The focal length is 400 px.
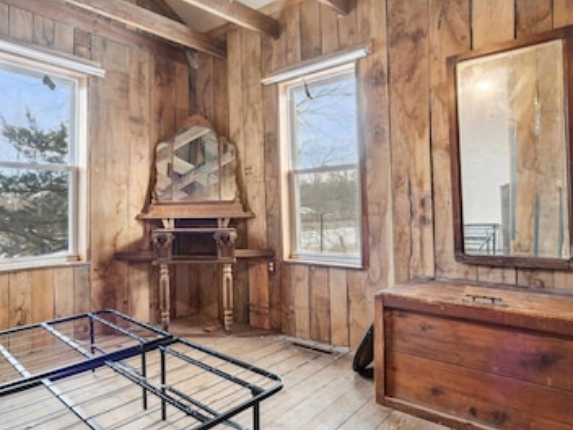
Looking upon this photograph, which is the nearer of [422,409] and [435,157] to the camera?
[422,409]

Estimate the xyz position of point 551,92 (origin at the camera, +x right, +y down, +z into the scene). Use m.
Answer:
(1.34, -0.64, 2.32)

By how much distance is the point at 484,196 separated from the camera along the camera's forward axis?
8.26 feet

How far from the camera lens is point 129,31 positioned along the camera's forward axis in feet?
10.8

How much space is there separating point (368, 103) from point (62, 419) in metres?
2.67

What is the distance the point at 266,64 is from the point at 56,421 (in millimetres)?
2932

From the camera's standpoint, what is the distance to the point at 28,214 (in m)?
2.72

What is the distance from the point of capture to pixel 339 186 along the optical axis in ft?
10.5

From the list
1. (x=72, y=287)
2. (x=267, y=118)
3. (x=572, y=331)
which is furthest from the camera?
(x=267, y=118)

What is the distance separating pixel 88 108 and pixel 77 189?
65 centimetres

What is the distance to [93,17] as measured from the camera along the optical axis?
118 inches

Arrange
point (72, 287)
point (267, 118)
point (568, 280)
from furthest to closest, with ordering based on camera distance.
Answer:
point (267, 118) → point (72, 287) → point (568, 280)

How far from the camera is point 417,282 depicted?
2.58 m

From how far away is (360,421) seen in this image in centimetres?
207

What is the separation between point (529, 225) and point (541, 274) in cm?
27

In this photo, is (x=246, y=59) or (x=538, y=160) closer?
(x=538, y=160)

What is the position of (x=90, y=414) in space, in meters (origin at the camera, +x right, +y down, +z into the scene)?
(-1.02, 1.02, 1.95)

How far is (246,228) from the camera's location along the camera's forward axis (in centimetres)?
359

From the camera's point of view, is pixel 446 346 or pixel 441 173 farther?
pixel 441 173

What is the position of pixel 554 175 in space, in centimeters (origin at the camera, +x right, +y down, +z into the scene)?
(136, -21, 232)

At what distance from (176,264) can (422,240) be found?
207cm

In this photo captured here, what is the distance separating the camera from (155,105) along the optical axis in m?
3.53

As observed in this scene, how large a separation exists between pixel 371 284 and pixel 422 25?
1731mm
